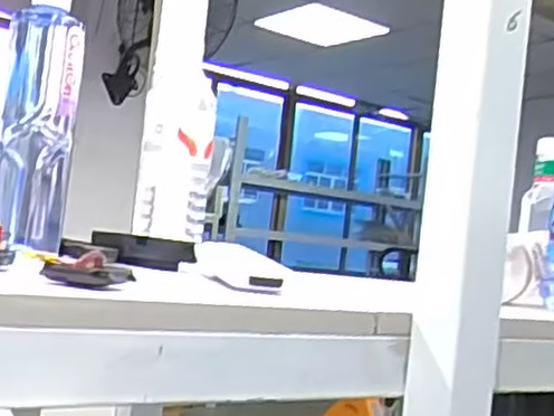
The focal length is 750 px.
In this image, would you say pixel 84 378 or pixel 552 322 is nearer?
pixel 84 378

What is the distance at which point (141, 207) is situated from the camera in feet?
2.346

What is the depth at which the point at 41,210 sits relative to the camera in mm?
602

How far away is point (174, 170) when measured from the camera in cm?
71.0

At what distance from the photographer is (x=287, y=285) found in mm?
537

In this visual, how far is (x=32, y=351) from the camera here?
0.353 meters

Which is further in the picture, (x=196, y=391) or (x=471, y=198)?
(x=471, y=198)

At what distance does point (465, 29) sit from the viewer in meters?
0.483

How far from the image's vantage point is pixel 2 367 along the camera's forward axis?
34.5cm

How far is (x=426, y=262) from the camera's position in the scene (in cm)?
49.3

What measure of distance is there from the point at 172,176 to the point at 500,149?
335 mm

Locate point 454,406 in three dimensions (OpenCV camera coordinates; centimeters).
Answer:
(10.8, 12.1, 46.2)

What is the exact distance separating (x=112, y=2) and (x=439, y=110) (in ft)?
7.482

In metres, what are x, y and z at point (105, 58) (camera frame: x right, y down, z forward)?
(-0.626, -0.545, 2.703)

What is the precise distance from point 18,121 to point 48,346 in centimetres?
29.1

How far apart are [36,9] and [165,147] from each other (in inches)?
6.88

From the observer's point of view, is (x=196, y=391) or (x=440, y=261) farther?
(x=440, y=261)

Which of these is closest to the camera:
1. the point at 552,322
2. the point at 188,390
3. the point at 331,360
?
the point at 188,390

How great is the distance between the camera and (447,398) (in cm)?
46.4

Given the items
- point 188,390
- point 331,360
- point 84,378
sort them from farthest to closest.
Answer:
point 331,360 > point 188,390 > point 84,378

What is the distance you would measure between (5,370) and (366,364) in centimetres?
22.3

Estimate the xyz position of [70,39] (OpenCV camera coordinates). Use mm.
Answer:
(-169, -138, 604)

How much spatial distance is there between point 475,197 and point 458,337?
8.6cm
